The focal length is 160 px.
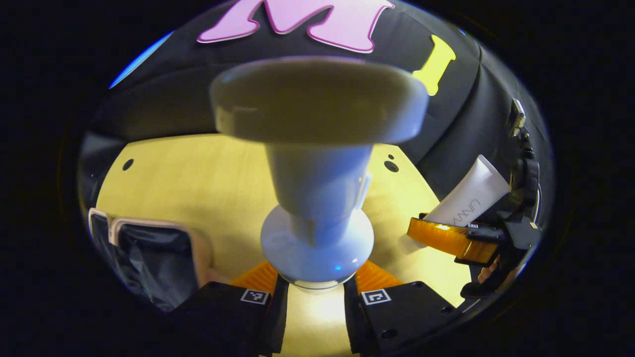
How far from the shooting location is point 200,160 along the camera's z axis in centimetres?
26.3

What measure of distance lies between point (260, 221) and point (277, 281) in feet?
0.504

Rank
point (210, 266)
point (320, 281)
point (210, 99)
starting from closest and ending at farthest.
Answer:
point (320, 281), point (210, 266), point (210, 99)

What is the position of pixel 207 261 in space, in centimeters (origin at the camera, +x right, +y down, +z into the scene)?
(-16.0, 12.8, 15.5)

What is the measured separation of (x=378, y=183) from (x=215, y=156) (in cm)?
36.4

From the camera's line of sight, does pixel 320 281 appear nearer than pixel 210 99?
Yes

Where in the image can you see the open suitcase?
(149, 258)

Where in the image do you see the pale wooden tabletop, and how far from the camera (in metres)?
(209,189), 0.233 metres

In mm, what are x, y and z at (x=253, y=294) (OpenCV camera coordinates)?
(-39, 74, 64)

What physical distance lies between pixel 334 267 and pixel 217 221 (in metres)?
0.215

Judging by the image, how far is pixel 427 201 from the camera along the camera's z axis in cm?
35.6

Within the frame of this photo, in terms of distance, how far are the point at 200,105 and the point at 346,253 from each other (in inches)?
14.72

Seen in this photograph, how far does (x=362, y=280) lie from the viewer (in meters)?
0.087

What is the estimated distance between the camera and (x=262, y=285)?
0.078m

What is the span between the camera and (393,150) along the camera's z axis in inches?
18.81

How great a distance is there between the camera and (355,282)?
85mm

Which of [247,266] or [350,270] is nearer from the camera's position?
[350,270]

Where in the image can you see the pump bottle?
(318, 199)

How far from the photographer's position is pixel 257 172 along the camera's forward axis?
284 millimetres

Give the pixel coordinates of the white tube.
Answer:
[472, 196]

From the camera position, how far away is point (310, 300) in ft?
0.522
